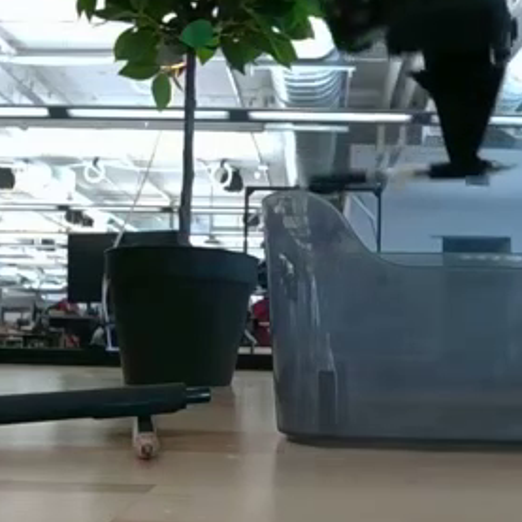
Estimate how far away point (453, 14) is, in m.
0.30
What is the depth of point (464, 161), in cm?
39.6
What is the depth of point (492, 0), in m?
0.29
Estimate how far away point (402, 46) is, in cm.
31.0
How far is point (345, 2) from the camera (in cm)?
35.9
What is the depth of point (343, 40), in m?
0.38
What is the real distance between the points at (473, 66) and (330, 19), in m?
0.09
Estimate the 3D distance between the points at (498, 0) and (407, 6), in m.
0.04
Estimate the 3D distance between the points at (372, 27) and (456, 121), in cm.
7.8
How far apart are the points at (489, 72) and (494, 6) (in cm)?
7.1
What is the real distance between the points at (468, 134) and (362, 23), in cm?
9.5
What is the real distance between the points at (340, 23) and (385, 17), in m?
0.03
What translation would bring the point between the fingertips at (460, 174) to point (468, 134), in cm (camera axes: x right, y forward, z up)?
-0.1, -2.4, 2.1
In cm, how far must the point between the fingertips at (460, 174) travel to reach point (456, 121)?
4.0
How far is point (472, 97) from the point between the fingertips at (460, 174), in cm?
5.3
